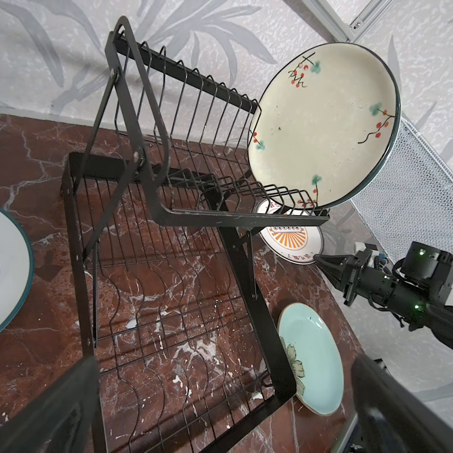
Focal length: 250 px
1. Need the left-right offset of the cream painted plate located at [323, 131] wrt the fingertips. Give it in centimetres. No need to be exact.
Roughly 13 centimetres to the right.
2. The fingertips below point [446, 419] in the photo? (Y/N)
N.
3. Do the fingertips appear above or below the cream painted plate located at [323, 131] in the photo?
In the photo, the fingertips are below the cream painted plate located at [323, 131].
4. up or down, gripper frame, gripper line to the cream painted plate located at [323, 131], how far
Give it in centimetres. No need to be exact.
Target offset 4 centimetres up.
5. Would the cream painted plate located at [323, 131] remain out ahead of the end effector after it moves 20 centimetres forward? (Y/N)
Y.
